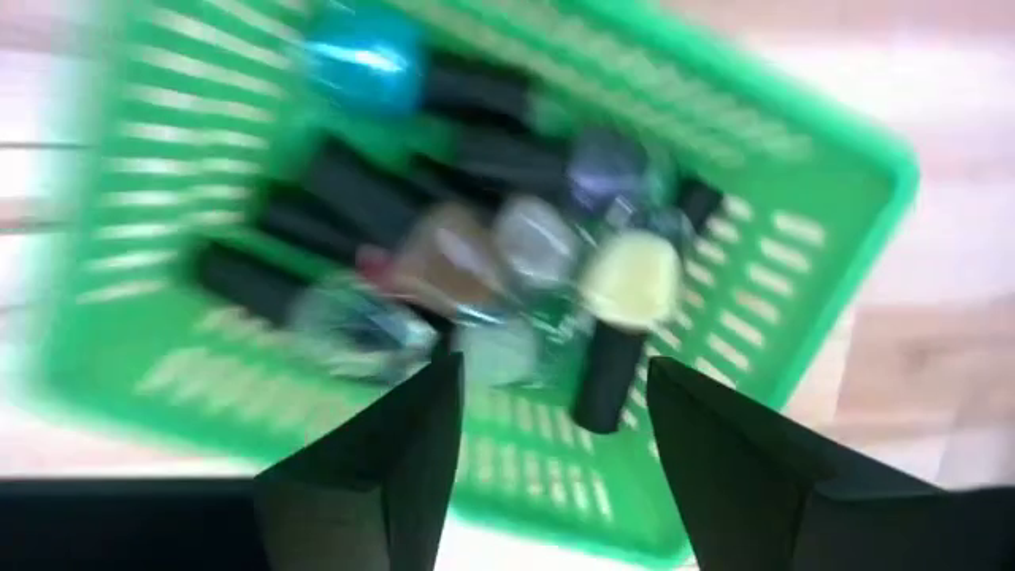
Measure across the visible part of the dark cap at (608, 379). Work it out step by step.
True size ≈ 1.3 cm
Endpoints: (582, 371), (630, 387)
Size in pixels = √((630 - 582)² + (387 - 371)²) = 51 px
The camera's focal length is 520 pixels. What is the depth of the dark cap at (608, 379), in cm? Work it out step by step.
Distance = focal length × true size / size in pixels = 520 × 1.3 / 51 = 13.3 cm
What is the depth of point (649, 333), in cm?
13.8
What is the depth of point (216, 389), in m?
0.110
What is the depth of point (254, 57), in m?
0.117
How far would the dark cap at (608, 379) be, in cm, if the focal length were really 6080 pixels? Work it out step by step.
Distance = focal length × true size / size in pixels = 6080 × 1.3 / 51 = 155.0 cm
